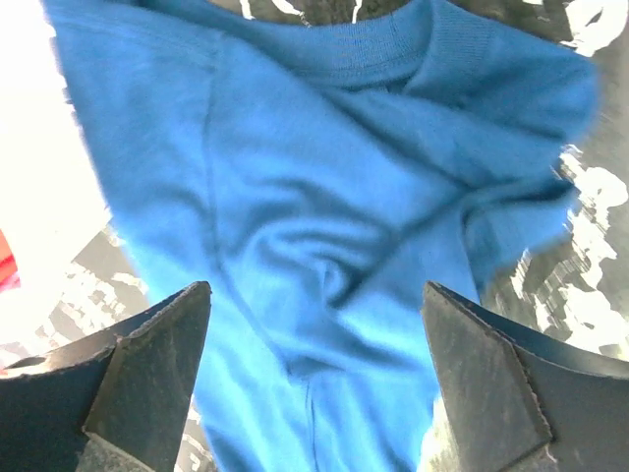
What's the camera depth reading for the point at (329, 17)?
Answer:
The point at (329, 17) sits about 6.3 inches away.
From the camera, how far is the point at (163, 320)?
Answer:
Its depth is about 4.1 inches.
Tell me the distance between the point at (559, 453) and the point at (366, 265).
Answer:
I'd say 6.0 inches.
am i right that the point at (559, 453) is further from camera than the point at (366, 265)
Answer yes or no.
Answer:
no
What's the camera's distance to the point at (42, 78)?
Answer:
Estimated at 7.4 inches.
